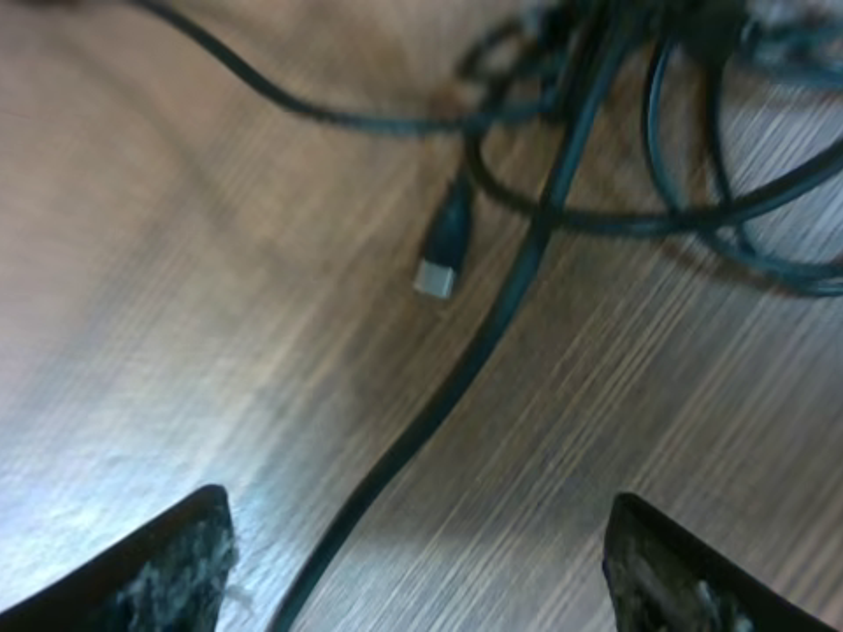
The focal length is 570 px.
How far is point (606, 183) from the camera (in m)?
0.146
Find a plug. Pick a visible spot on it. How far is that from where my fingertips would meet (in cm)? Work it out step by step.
Where the fingertips would meet: at (420, 519), depth ≈ 9.5 cm
Plug: at (446, 243), depth ≈ 14.3 cm
Ahead = object depth - fingertip depth = 14.3 - 9.5 = 4.8 cm
Right of the fingertips ≈ 0.6 cm
Down from the fingertips ≈ -5.2 cm
Straight-line distance = √(ahead² + right² + down²) = √(4.8² + 0.6² + (-5.2)²) = 7.1 cm
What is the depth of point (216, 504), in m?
0.088
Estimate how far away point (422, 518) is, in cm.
14.3
